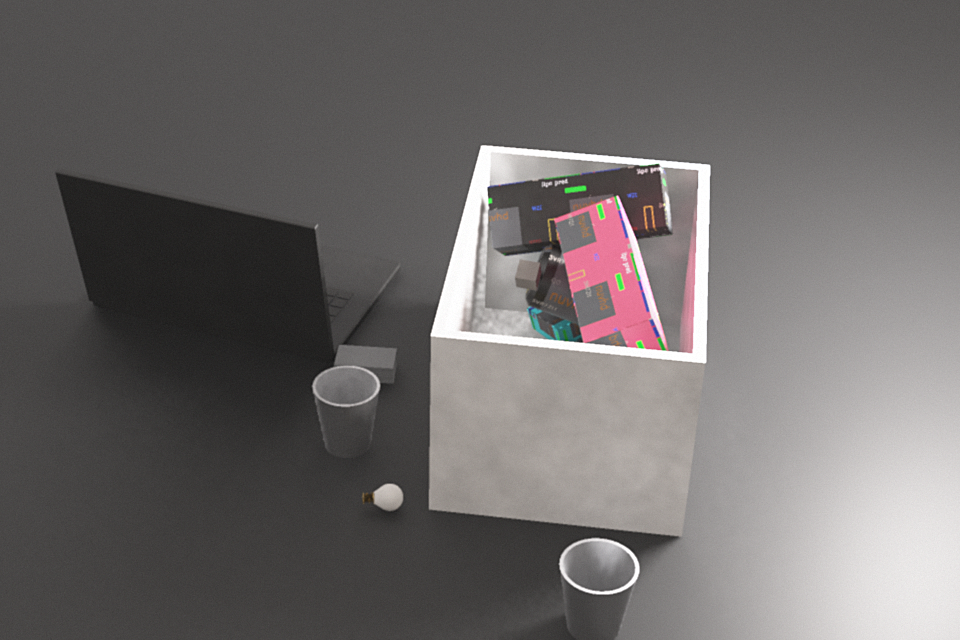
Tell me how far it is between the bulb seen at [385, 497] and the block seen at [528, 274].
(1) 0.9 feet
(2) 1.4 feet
(1)
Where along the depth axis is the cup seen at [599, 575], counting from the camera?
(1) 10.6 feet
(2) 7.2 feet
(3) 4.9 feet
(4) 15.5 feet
(3)
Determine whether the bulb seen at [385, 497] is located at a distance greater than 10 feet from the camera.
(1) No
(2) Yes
(1)
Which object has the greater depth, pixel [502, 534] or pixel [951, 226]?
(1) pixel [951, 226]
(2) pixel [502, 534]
(1)
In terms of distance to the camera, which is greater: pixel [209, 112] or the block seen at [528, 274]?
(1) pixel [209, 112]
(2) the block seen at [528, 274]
(1)
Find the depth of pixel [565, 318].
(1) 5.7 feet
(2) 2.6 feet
(1)
